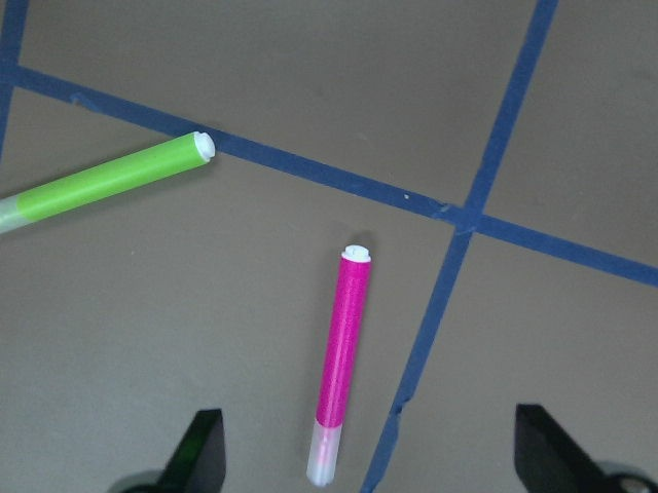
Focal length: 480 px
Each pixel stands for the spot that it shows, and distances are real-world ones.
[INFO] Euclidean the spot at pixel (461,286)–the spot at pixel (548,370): 7 cm.
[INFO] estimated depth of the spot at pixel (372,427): 27 cm.
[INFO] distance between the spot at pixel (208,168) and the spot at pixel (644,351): 25 cm.
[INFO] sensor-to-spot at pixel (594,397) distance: 27 cm.
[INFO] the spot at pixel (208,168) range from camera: 24 cm.
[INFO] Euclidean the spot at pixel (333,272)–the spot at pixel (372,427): 9 cm.
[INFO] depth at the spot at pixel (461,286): 25 cm.
